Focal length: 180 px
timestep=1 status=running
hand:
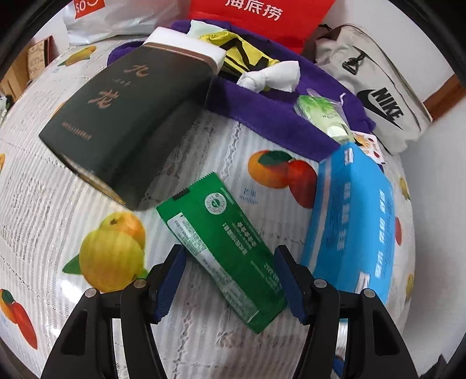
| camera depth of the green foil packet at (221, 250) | 12.5 cm. |
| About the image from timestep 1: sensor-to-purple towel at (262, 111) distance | 14.6 cm. |
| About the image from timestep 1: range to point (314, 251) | 13.2 cm. |
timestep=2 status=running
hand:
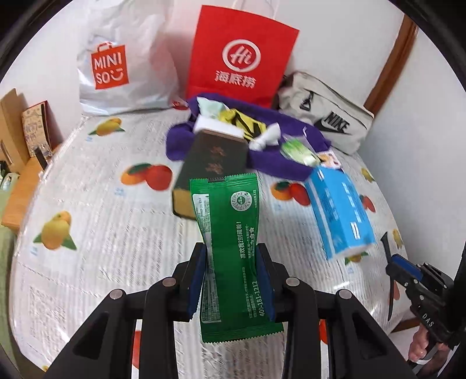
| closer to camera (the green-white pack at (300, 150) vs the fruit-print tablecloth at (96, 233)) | The fruit-print tablecloth. |
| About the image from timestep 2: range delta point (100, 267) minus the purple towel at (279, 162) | -13.7 cm. |
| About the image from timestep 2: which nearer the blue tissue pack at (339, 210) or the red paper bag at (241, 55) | The blue tissue pack. |
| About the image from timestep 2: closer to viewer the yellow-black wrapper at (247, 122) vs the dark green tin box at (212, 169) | The dark green tin box. |
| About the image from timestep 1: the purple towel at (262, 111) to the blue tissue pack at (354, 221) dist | 12.2 cm. |
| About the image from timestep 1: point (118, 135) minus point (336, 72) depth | -15.6 cm. |
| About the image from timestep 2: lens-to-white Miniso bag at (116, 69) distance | 21.6 cm. |
